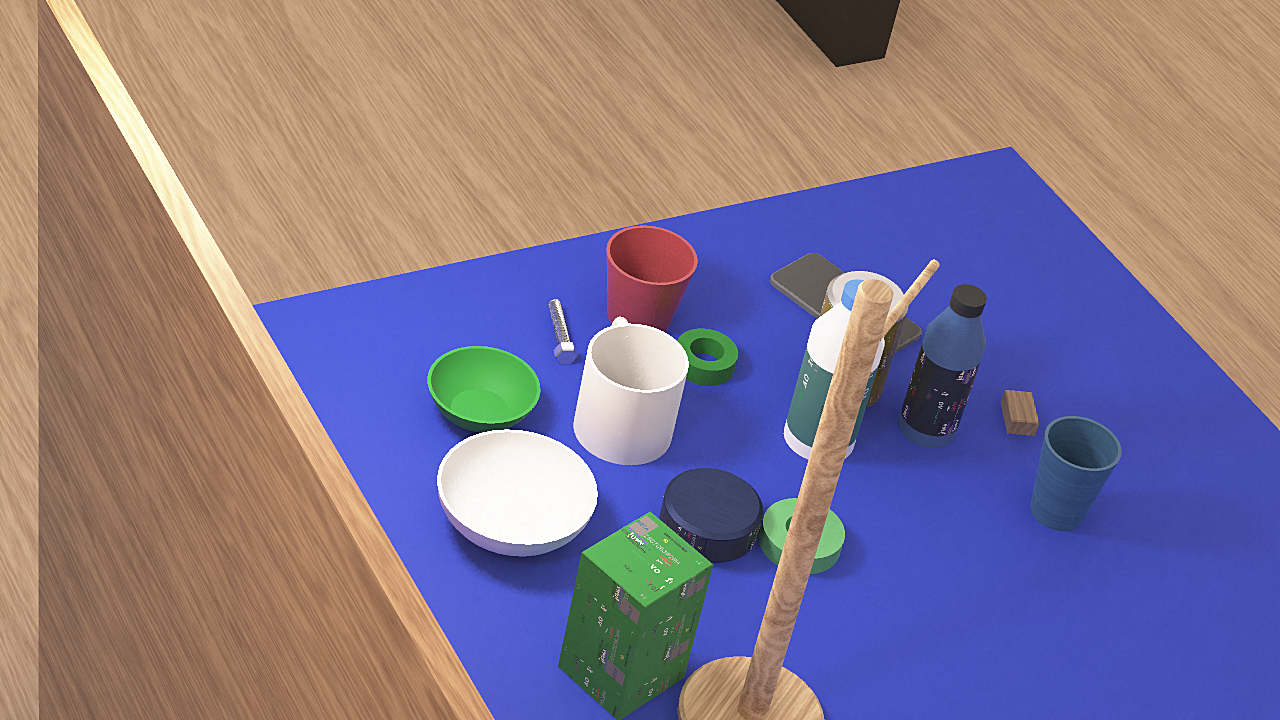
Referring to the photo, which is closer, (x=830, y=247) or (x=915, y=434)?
(x=915, y=434)

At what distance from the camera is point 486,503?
6.774 feet

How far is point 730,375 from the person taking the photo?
2235 millimetres

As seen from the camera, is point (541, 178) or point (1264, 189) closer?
point (541, 178)

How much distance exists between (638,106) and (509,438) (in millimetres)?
1693

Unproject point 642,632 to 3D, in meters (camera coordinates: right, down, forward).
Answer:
(0.002, 0.206, 1.851)

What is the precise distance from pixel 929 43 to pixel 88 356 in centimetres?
223.9

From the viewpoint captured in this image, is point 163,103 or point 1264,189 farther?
point 1264,189

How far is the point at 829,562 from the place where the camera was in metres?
2.07

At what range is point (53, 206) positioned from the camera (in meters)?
1.99

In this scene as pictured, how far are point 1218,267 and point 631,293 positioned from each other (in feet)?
5.47

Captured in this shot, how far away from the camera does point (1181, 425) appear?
7.522 feet

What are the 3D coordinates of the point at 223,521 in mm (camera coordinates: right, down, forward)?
(-297, 115, 1752)

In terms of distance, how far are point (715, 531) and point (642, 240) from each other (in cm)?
34.6

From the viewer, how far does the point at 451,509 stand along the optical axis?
199.8 centimetres

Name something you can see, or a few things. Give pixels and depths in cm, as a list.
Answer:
- bottle (945,371): 215.2 cm

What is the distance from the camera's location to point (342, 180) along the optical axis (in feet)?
11.36

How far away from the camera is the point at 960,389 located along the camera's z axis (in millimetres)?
2168
